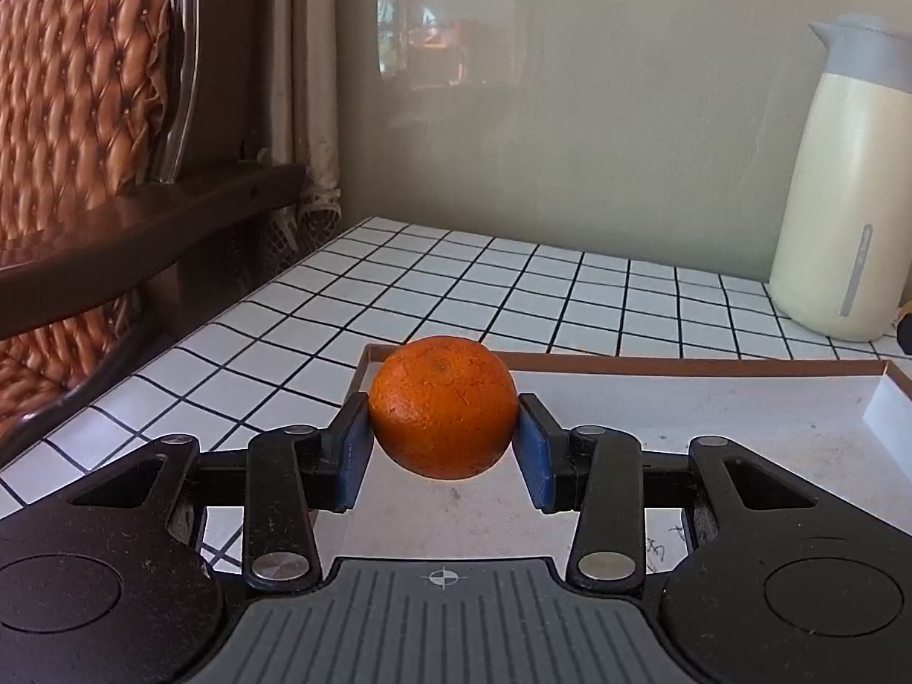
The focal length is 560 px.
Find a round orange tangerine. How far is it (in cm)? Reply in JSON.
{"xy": [443, 406], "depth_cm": 12.8}
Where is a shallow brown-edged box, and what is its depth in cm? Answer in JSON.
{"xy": [780, 428], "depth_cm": 28.5}
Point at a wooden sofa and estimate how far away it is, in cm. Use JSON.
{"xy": [36, 116], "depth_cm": 53.6}
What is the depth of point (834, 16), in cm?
41.6
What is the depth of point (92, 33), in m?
0.493
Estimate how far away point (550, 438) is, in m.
0.109
